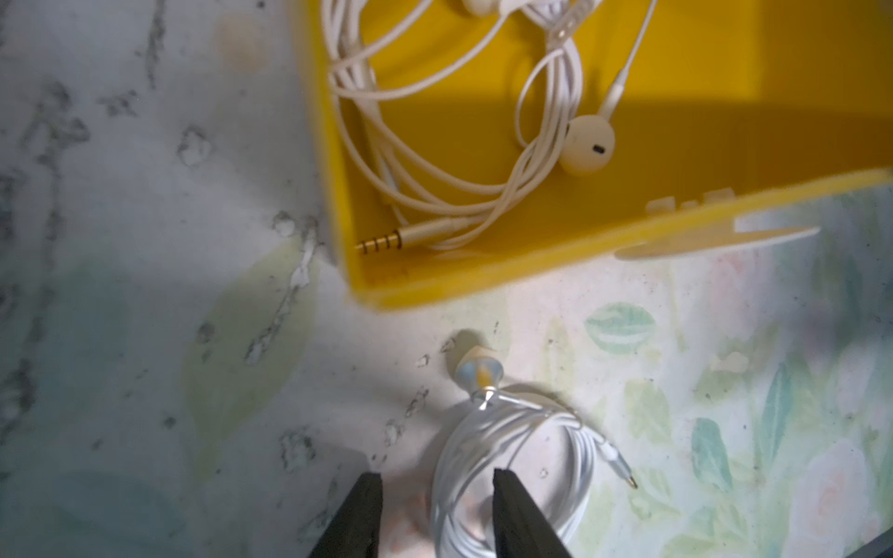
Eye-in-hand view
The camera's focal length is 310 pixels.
**Find the depth of the white earbud seen at (x=587, y=149). A rough figure will do.**
4 inches

